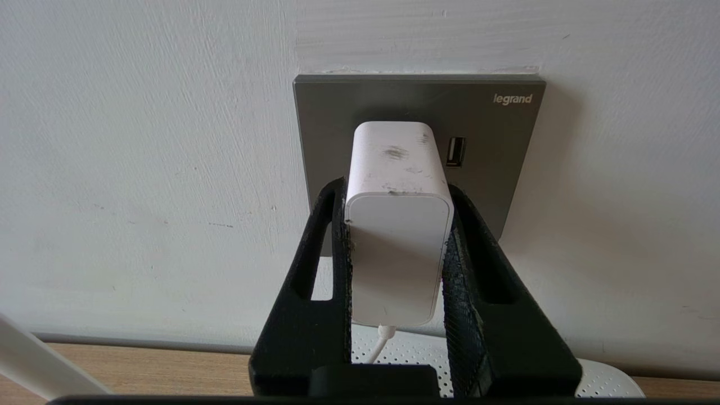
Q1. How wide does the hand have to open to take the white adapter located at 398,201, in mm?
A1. Close to 29 millimeters.

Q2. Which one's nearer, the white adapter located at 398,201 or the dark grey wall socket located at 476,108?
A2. The white adapter is closer to the camera.

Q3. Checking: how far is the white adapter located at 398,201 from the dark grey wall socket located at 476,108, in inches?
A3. Roughly 2.0 inches.

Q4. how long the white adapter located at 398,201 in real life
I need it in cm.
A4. Roughly 7.1 centimeters.

